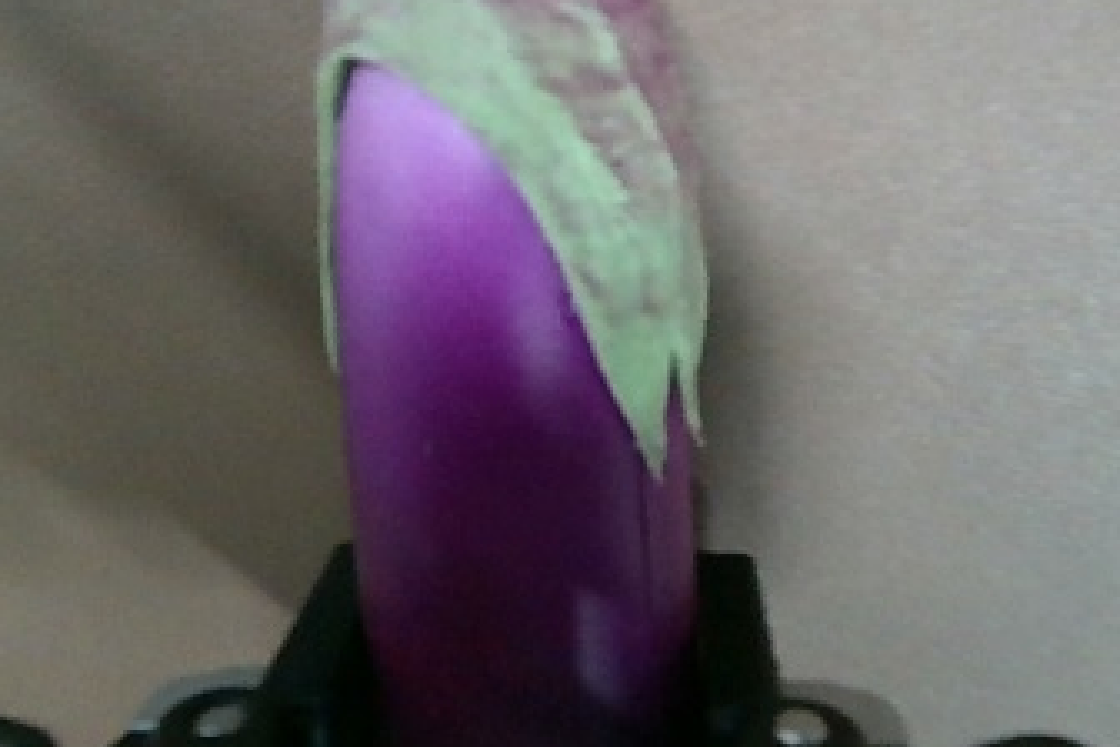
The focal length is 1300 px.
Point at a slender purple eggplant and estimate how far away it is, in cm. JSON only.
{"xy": [515, 235], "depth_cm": 11.1}
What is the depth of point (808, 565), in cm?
15.9
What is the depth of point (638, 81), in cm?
11.6
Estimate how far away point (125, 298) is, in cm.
14.9
